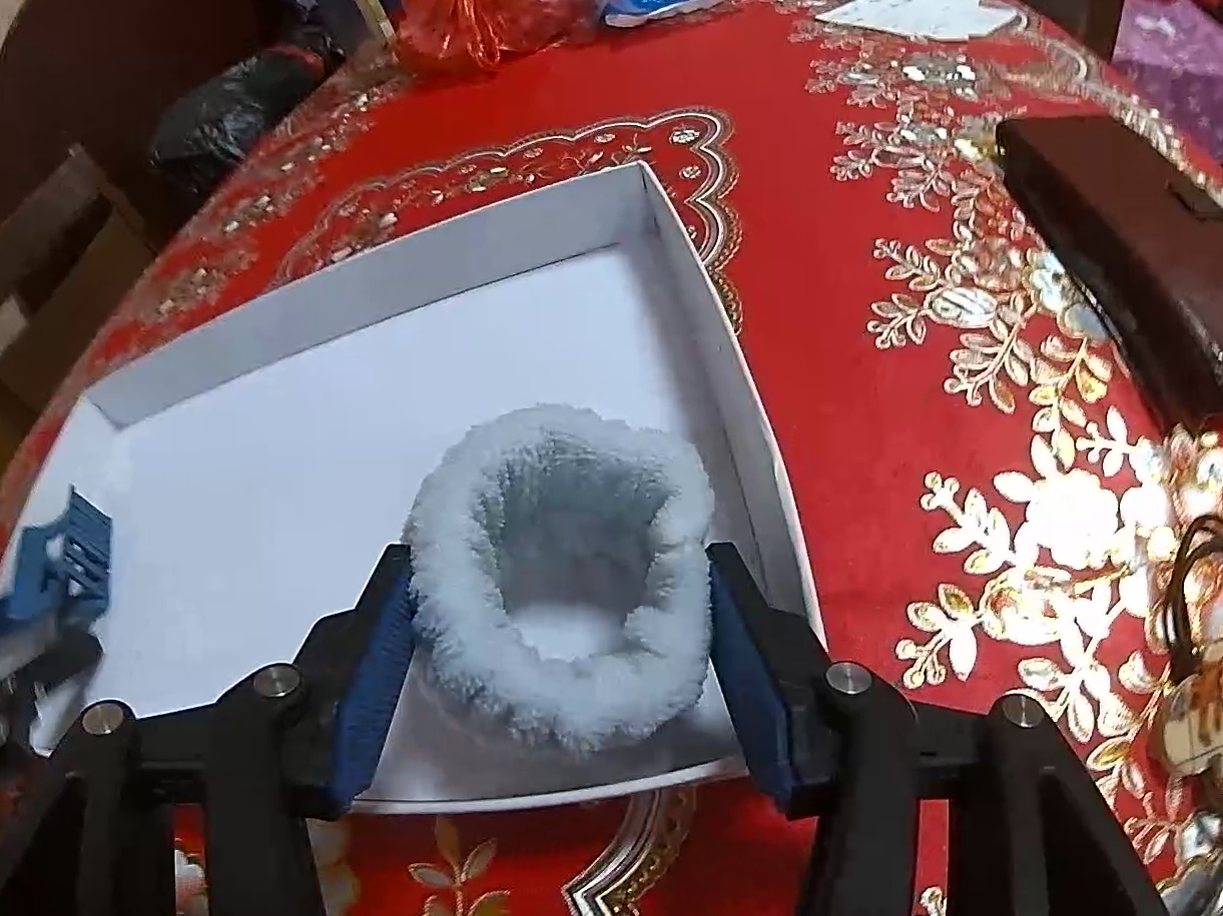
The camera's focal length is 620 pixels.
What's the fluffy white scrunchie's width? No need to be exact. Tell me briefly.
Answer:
Roughly 55 mm.
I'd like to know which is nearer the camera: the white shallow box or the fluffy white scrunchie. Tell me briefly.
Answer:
The fluffy white scrunchie, by the look of it.
